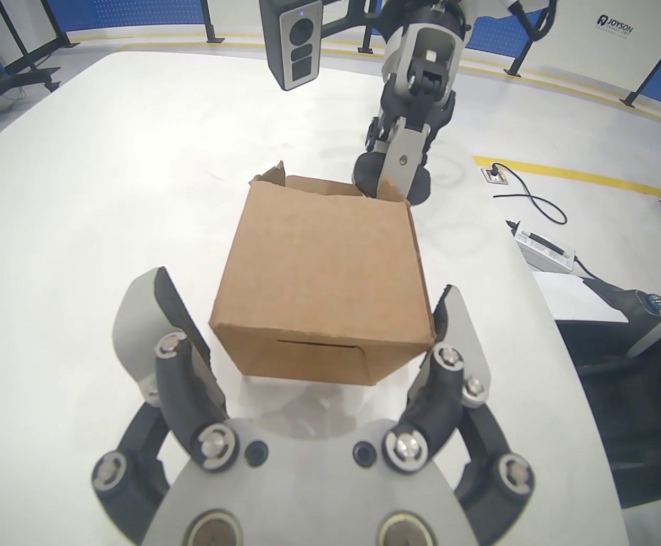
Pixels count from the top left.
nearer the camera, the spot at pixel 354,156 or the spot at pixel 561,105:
The spot at pixel 354,156.
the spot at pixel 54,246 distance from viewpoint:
18 centimetres.
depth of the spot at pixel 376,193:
18 centimetres.
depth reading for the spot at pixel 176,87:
34 centimetres.
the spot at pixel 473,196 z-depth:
29 centimetres.
